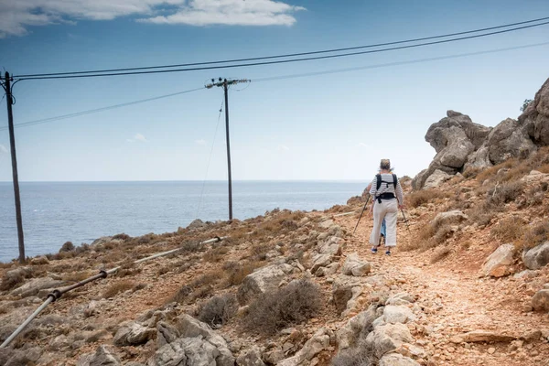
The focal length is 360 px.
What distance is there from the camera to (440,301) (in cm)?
686

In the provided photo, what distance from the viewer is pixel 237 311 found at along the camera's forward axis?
1000 centimetres

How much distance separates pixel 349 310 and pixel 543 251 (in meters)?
4.01

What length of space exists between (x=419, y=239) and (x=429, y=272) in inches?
118

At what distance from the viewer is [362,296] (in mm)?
7840

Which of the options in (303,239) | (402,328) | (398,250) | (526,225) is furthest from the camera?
(303,239)

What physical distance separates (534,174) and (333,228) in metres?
7.87

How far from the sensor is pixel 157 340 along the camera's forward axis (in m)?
8.67

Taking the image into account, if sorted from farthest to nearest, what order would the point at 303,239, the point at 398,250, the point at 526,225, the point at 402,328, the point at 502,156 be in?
the point at 502,156 > the point at 303,239 > the point at 398,250 > the point at 526,225 > the point at 402,328

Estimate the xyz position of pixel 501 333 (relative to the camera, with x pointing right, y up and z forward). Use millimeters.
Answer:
(3334, -2207, 5254)

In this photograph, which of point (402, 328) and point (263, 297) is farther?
point (263, 297)

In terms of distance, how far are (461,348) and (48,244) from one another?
52.7 m

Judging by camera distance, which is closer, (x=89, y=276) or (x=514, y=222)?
(x=514, y=222)

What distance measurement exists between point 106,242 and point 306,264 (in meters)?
21.7

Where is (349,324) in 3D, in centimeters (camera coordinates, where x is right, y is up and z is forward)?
(144, -270, 685)

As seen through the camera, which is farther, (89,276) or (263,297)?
(89,276)

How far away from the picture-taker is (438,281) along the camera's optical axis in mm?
8227

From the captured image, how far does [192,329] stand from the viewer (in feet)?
27.9

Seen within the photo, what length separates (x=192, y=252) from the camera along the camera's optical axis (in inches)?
758

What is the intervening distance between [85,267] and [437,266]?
1832 centimetres

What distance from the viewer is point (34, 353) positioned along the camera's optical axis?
10602mm

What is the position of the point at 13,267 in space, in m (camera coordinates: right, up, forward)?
(-15.29, -4.95, 20.97)

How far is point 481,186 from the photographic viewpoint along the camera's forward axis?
1648 centimetres
